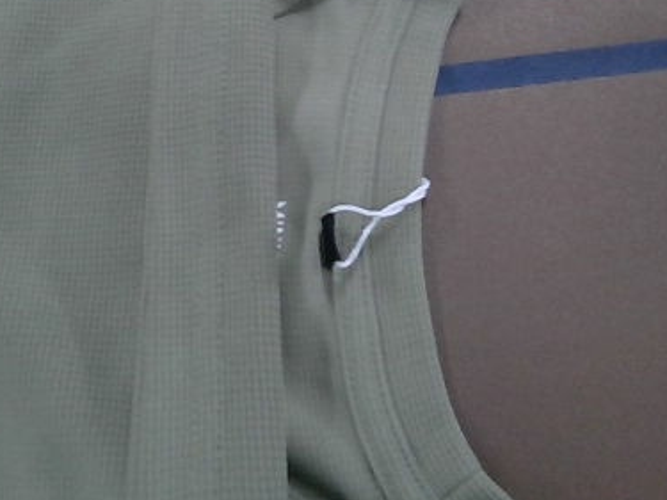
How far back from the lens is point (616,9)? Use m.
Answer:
0.257m, roughly.
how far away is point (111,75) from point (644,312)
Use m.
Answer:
They're about 0.174m apart.
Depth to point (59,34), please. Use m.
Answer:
I'd estimate 0.266m.
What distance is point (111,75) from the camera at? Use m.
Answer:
Its depth is about 0.258m.
